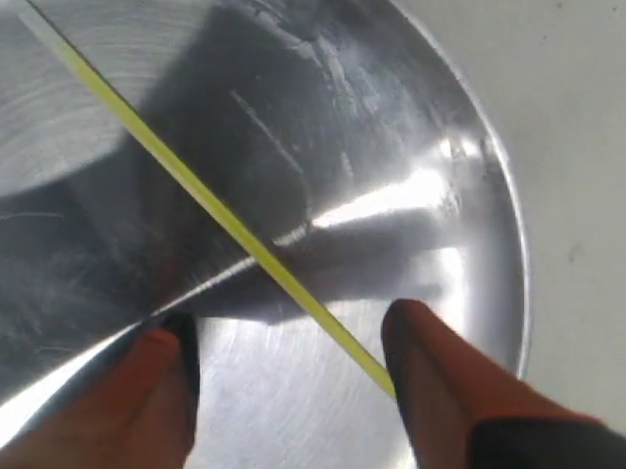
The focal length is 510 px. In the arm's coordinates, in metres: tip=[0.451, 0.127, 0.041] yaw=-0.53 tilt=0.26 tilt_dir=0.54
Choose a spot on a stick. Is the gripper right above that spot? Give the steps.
Stick: pixel (220, 216)
Spot straight below the gripper: (271, 283)
Offset right in the picture ≈ -0.017 m
Offset up in the picture ≈ 0.024 m
Picture right, in the arm's axes = (cos(yaw), sin(yaw)) = (cos(-0.53), sin(-0.53)) = (0.863, -0.506)
Picture up, in the arm's axes = (-sin(yaw), cos(yaw)) = (0.506, 0.863)
Move = offset right * picture right + offset up * picture up = -0.017 * (0.863, -0.506) + 0.024 * (0.506, 0.863) = (-0.003, 0.029) m
New position = tip + move = (0.451, 0.127) + (-0.003, 0.029) = (0.448, 0.156) m
Distance to move = sqrt((-0.003)^2 + 0.029^2) = 0.029 m
Lined up (within 0.02 m)? 0.029 >= 0.02, so no
